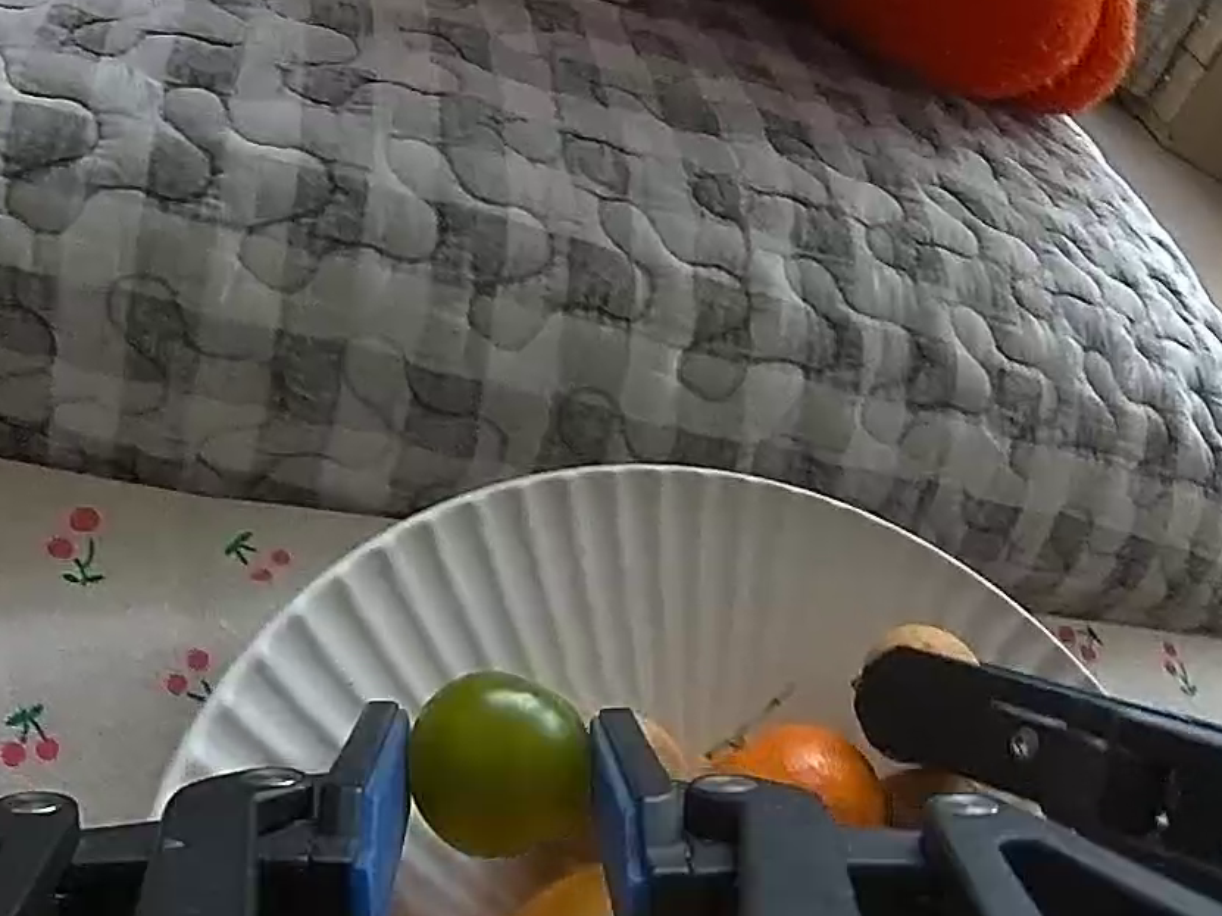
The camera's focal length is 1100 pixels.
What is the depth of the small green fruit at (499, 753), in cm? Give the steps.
Actual size ≈ 2.6 cm
Endpoints: (499, 672), (499, 857)
Size in pixels = 857 - 672 = 185 px
Distance from the camera = focal length × actual size / size in pixels = 1100 × 2.6 / 185 = 15.5 cm
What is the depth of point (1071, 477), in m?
0.272
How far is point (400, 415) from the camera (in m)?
0.230
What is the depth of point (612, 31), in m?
0.292
